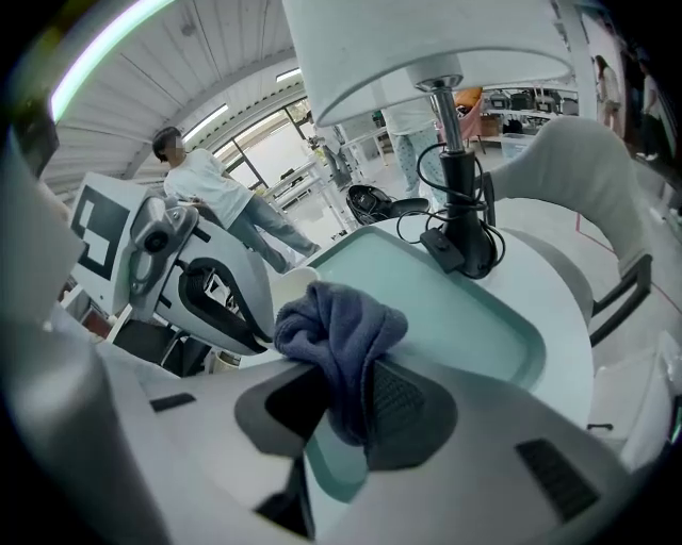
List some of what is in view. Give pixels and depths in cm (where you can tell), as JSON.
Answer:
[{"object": "blue-grey cloth", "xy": [339, 333], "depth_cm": 9.1}, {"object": "white chair", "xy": [575, 182]}]

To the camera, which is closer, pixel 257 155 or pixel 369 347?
pixel 369 347

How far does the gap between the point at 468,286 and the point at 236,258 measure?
23.0 centimetres

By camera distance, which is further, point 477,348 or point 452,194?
point 452,194

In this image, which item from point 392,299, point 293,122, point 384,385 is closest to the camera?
point 384,385

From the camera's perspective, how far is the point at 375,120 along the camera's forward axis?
258.8cm

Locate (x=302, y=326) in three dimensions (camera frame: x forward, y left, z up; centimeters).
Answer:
(9.6, 2.7, -3.6)

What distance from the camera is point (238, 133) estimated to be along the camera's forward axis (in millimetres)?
2918

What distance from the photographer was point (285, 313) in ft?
0.330

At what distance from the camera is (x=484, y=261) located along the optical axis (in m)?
0.153

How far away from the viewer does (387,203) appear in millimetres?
1425

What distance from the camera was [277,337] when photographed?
0.095m

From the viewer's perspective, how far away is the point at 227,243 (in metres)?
0.107

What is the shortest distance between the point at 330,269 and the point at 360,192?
144.9 cm

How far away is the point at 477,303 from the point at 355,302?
0.482ft

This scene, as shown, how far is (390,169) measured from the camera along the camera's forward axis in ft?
8.542

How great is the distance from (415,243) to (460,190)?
106 millimetres

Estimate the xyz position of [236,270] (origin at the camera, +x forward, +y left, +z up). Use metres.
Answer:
(0.110, 0.083, -0.001)
